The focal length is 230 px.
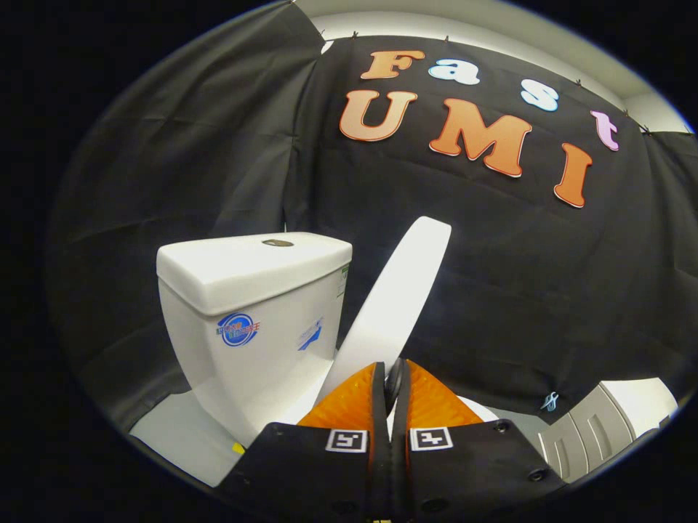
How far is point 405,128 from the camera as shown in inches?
36.65

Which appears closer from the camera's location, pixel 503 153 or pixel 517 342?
pixel 503 153

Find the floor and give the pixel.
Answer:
(183,436)

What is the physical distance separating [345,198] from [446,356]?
43.12 inches

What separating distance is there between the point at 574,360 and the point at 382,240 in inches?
53.52

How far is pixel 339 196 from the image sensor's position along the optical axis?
3.848ft

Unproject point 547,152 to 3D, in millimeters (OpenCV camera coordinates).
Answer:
(851, -587, 636)

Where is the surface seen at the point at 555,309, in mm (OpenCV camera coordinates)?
(960, 266, 757)

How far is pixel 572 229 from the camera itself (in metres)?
0.661

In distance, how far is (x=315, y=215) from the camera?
1268mm

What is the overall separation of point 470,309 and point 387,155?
93.7cm

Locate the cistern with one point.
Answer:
(252, 304)

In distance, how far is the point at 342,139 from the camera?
3.626ft

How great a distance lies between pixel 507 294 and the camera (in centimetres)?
87.3

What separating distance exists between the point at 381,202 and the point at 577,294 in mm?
1108

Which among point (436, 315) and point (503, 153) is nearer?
point (503, 153)

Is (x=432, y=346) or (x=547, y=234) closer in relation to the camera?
(x=547, y=234)

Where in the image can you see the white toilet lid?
[398, 298]

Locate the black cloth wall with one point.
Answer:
(209, 145)

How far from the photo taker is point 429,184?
943mm

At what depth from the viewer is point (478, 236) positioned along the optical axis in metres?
0.892
